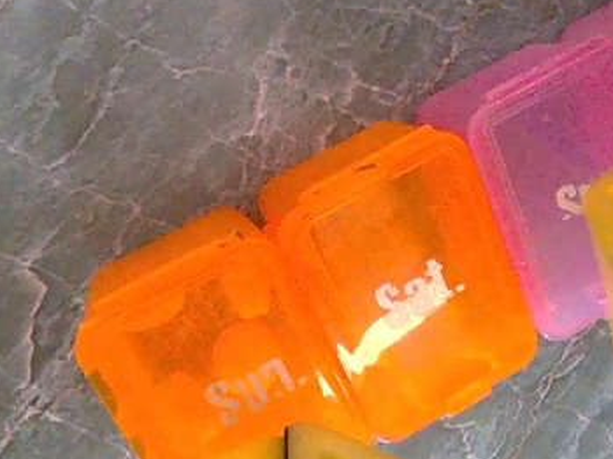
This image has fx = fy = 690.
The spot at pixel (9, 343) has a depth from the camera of 10cm.
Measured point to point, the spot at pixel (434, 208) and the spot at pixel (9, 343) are 7cm apart.
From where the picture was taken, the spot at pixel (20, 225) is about 10cm away.
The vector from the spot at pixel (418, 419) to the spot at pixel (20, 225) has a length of 6cm.
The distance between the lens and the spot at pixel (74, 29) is 10cm.
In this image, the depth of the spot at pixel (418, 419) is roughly 10cm.
